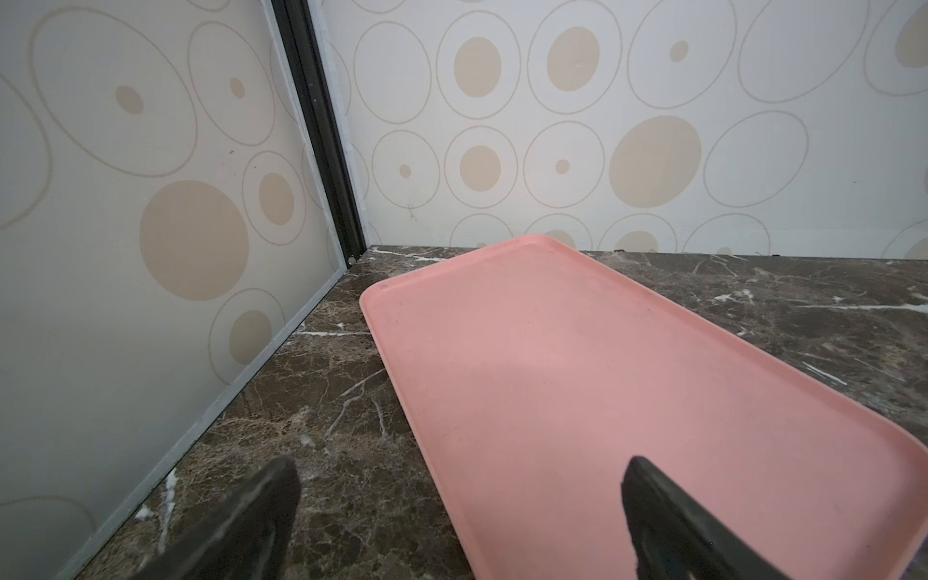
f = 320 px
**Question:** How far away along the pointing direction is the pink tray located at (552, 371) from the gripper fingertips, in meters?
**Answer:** About 0.155 meters along the axis.

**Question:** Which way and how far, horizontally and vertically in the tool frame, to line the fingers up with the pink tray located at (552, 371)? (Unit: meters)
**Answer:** It's 0.081 meters right and 0.094 meters down in the gripper's frame.

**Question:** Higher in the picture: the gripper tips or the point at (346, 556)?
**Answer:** The gripper tips are higher in the picture.

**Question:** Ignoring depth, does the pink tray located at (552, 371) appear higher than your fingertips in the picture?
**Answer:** Yes.

